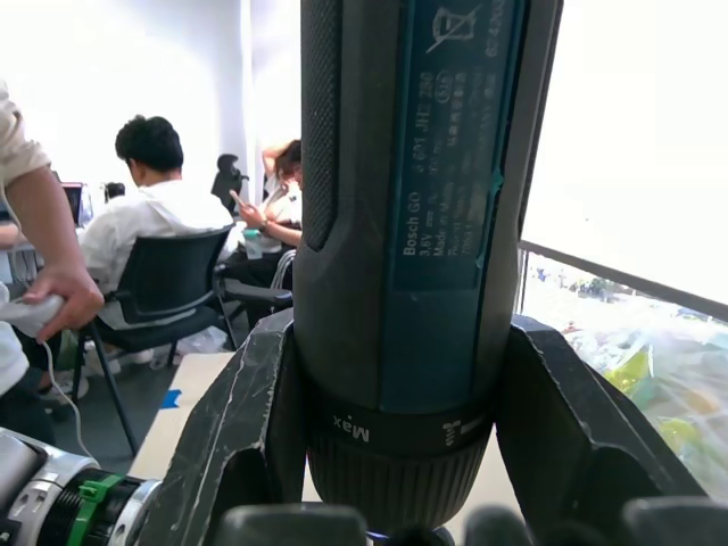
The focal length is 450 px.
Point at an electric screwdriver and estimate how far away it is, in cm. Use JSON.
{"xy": [423, 90], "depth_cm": 5.5}
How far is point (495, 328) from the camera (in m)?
0.069
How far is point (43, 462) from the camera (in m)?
0.291
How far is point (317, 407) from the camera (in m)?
0.076
